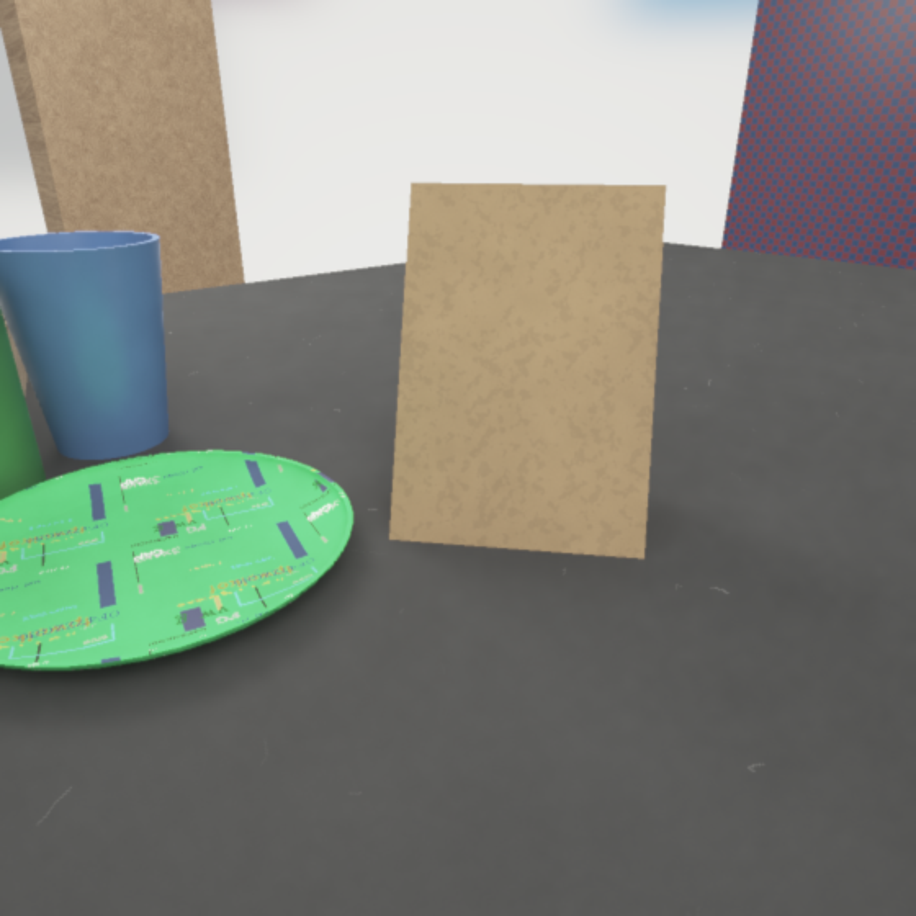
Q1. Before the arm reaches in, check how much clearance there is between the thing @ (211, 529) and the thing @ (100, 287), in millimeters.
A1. 31

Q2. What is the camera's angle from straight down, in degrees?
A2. 66

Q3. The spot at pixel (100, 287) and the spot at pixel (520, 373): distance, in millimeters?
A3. 198

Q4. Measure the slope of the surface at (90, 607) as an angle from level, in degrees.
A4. 0

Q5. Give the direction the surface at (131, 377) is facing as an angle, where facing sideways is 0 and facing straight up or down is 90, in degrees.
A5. 7

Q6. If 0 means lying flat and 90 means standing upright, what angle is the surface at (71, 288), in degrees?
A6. 84

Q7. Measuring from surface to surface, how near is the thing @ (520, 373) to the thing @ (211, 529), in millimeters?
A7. 16

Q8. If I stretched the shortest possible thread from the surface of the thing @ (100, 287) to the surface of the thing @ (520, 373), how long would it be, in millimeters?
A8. 135

